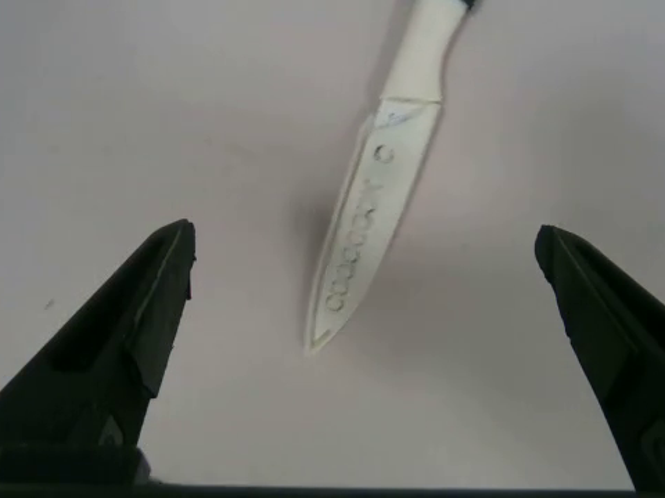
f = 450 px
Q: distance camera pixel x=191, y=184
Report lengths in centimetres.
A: 20.2 cm
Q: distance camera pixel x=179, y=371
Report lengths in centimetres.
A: 20.6 cm
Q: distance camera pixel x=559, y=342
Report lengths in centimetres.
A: 20.1 cm
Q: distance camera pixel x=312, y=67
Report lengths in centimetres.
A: 19.9 cm
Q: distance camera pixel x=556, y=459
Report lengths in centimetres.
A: 20.3 cm
